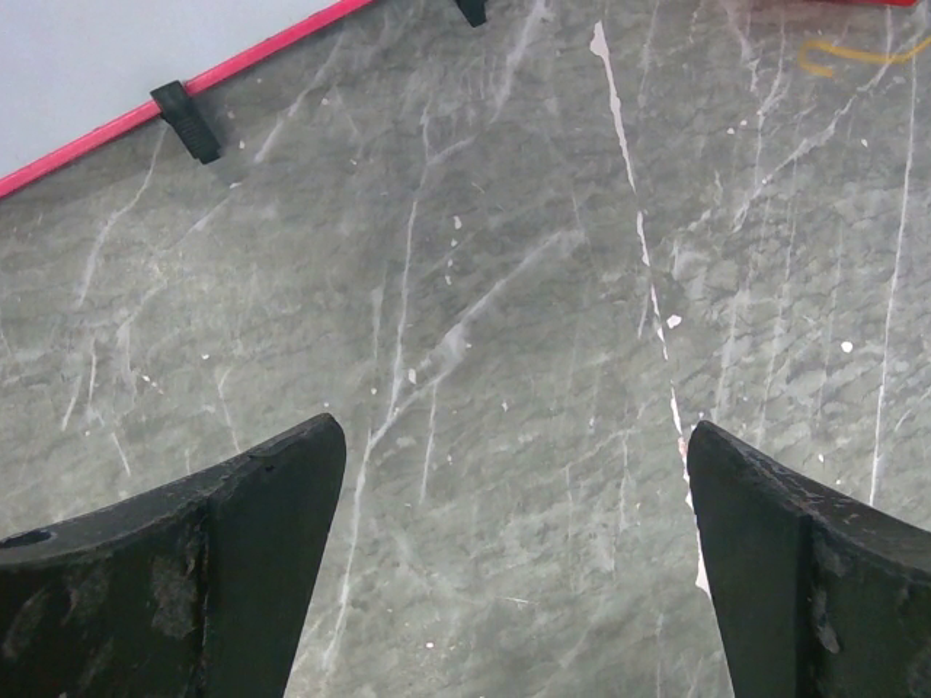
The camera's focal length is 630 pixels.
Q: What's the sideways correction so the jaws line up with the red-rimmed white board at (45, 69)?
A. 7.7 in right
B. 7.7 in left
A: B
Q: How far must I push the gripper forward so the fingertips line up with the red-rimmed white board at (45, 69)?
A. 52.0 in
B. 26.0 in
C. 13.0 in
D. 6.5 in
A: D
